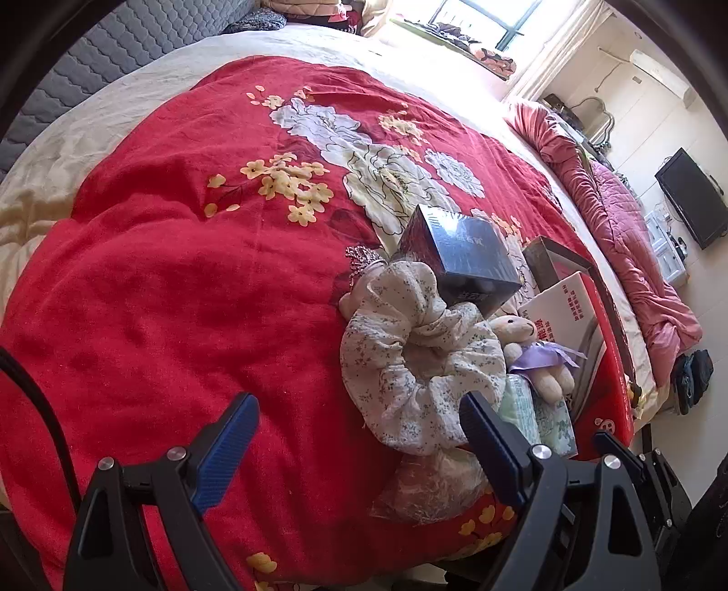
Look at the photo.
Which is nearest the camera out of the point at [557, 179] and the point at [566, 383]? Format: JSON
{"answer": "point at [566, 383]"}
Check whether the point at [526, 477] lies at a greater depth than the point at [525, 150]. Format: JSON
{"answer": false}
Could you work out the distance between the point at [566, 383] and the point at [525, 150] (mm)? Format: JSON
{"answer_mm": 960}
